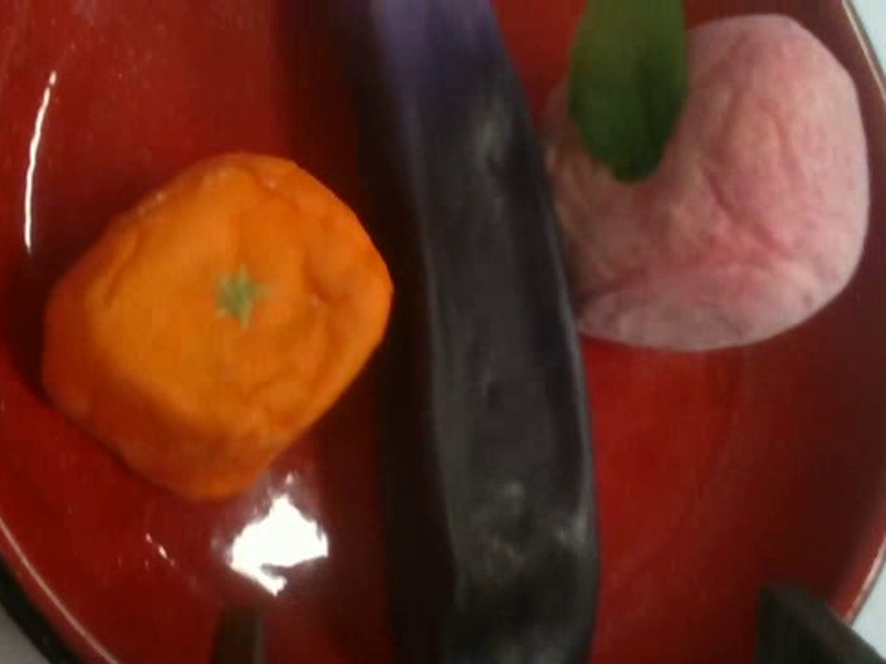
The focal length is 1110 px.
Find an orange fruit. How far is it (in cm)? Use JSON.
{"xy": [217, 321], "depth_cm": 18.9}
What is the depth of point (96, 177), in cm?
23.0
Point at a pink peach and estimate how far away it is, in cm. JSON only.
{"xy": [749, 202], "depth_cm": 21.6}
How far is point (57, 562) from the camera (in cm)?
20.0
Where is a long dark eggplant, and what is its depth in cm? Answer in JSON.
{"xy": [492, 422], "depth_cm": 21.9}
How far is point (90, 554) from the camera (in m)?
0.214
